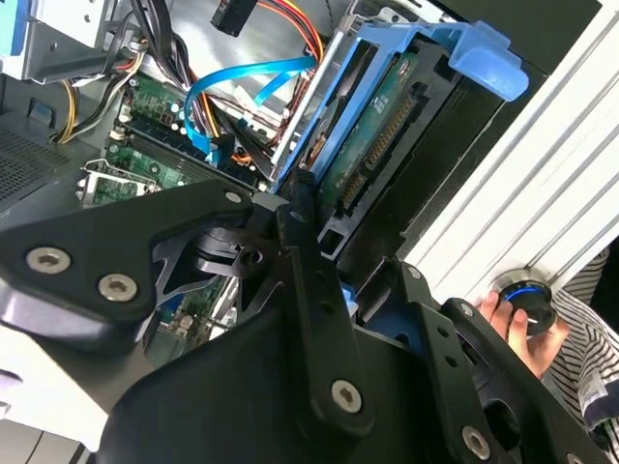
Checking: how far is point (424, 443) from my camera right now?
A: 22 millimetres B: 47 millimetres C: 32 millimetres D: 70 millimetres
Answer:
D
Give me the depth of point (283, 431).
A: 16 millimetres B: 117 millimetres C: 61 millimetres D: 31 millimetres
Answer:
C
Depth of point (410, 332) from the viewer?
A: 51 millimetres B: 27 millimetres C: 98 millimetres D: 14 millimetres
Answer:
C
